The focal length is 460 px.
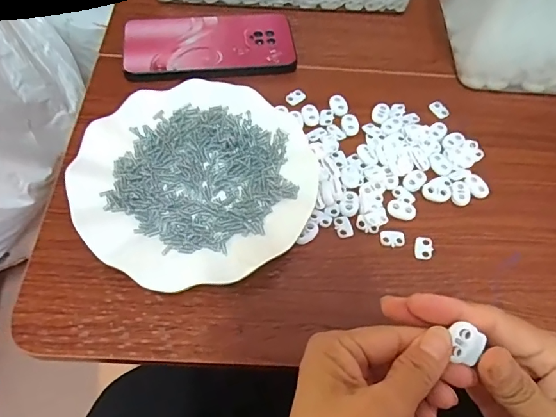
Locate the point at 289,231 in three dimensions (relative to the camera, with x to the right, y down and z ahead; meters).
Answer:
(0.009, 0.017, 0.338)

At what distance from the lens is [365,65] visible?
45.8 centimetres

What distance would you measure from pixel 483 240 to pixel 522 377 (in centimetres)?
14.3

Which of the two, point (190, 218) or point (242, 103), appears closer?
point (190, 218)

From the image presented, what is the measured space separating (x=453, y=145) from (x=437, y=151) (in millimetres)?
16

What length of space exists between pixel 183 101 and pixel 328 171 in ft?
0.458

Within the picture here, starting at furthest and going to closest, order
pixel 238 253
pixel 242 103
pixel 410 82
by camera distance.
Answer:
1. pixel 410 82
2. pixel 242 103
3. pixel 238 253

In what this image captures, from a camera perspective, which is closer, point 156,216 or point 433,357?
point 433,357

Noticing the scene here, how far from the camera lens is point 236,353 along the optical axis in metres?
0.307

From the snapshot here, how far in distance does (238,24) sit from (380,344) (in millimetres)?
351

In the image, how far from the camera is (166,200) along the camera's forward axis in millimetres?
357

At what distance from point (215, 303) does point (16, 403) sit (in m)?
0.680

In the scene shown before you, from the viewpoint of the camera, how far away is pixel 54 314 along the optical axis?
1.039 ft

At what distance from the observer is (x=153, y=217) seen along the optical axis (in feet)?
1.140

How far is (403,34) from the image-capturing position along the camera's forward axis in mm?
488

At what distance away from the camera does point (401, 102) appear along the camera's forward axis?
0.429m

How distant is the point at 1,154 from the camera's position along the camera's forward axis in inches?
25.41

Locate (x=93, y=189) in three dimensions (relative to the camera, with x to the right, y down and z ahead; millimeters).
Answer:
(-141, -15, 347)

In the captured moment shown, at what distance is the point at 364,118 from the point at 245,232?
16.7 centimetres

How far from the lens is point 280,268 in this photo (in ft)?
1.125

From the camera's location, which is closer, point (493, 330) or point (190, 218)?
point (493, 330)

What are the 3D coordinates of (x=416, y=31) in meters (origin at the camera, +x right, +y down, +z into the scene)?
(0.148, -0.189, 0.492)

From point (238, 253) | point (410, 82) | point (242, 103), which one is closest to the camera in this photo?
point (238, 253)
